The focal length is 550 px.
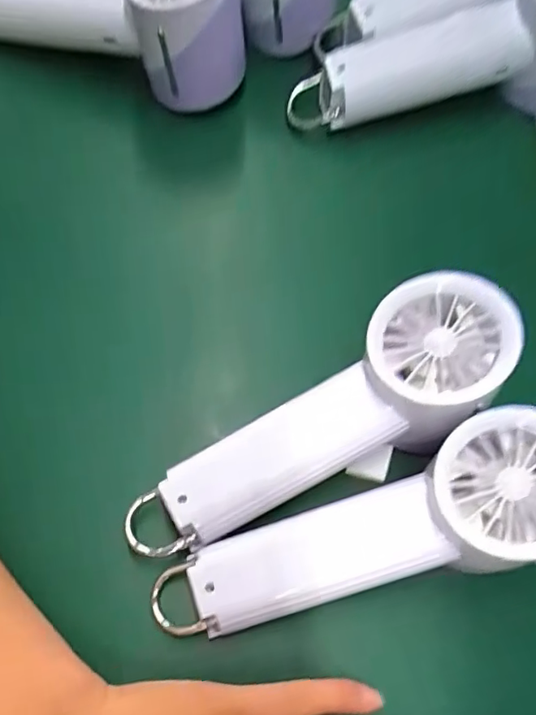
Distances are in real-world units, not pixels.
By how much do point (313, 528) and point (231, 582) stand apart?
0.145ft

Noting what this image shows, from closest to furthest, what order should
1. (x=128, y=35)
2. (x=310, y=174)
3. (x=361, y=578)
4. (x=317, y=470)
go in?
(x=361, y=578) < (x=317, y=470) < (x=128, y=35) < (x=310, y=174)

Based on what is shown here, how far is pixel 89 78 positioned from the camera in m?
0.408

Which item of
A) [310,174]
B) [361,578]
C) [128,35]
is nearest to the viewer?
[361,578]

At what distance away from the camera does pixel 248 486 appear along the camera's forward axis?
0.250 meters

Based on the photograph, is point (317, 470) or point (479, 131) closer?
point (317, 470)

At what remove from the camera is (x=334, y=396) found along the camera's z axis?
0.268 meters

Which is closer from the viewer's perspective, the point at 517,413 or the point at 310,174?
the point at 517,413

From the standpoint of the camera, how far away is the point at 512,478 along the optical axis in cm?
22.9

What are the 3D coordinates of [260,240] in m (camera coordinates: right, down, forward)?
(-0.008, -0.080, 0.478)

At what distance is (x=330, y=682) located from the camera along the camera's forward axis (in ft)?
0.695

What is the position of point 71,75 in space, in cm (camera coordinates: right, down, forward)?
(-12.9, -16.7, 41.0)

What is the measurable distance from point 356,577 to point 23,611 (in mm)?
143

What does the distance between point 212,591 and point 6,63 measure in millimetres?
384

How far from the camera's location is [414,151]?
417 mm

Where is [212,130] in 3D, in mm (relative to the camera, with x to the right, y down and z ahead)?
(-38, -133, 409)

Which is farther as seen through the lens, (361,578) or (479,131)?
(479,131)

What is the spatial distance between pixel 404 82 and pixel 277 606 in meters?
0.325

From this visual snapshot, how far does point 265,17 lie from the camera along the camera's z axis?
0.399 meters

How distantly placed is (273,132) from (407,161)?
91 millimetres

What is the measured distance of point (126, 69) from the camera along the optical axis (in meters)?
0.391

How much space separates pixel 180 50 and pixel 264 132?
6.8 cm

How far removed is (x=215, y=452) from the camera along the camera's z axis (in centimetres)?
26.1
